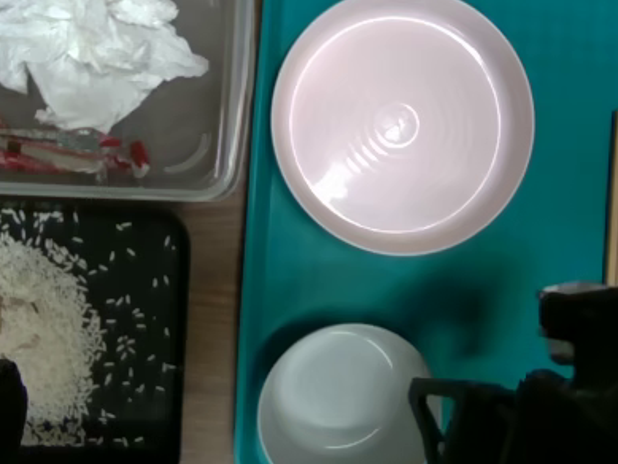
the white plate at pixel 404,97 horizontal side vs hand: right
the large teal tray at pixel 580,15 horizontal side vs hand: right
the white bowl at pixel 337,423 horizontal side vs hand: right
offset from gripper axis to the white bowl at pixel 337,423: 0.05 meters to the right, 0.23 meters down
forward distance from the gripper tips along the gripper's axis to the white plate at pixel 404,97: 0.30 meters
